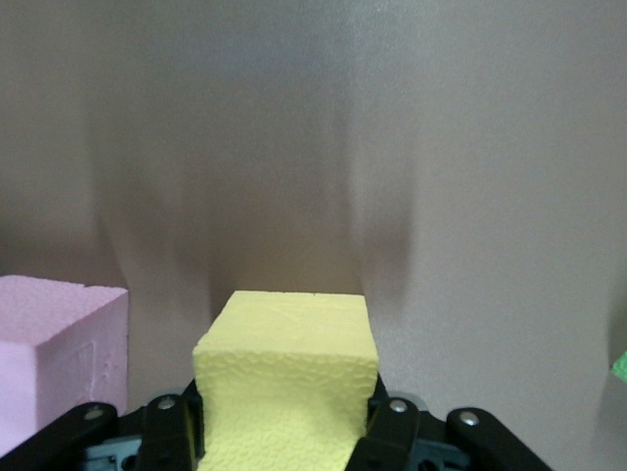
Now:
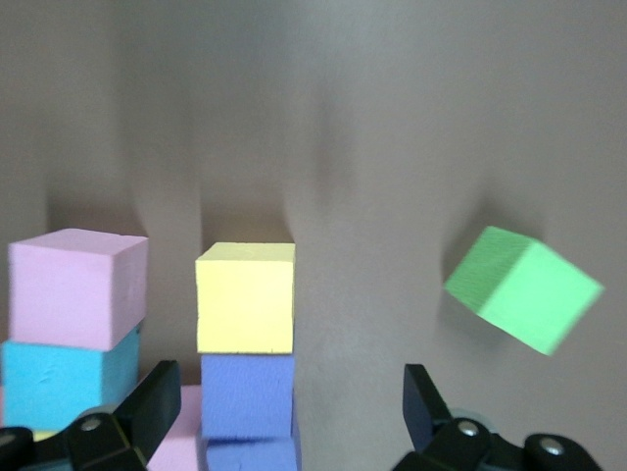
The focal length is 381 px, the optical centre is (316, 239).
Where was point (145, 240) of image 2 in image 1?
[122, 296]
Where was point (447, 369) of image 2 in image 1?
out of view
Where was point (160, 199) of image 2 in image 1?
[145, 229]
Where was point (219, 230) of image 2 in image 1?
[241, 277]
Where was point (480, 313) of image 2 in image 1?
out of view
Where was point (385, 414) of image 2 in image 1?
out of view
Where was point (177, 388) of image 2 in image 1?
on the gripper
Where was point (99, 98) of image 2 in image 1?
[45, 67]
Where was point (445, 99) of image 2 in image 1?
out of view
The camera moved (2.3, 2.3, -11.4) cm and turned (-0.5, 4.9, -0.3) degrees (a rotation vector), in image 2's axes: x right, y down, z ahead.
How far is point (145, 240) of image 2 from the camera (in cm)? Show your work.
In image 1: (122, 296)
Lens distortion: small
Corrected for the turn = (122, 296) rotated by (0.5, -4.9, 0.3) degrees = (79, 294)
Disparity in x = 79 − 145 = -66 px
Pixels from centre = 79 − 316 = -237 px
Depth = (focal length × move right − pixels from centre × move ahead) ÷ disparity = (381 × 2.3 − (-237) × (-11.4)) ÷ (-66) = (876.3 − 2701.8) ÷ (-66) = -1825.5 ÷ (-66) = 27.7 cm
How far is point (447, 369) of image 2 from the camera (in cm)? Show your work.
In image 1: out of view, so can't triangulate
Depth by eye ≈ 31.8 cm
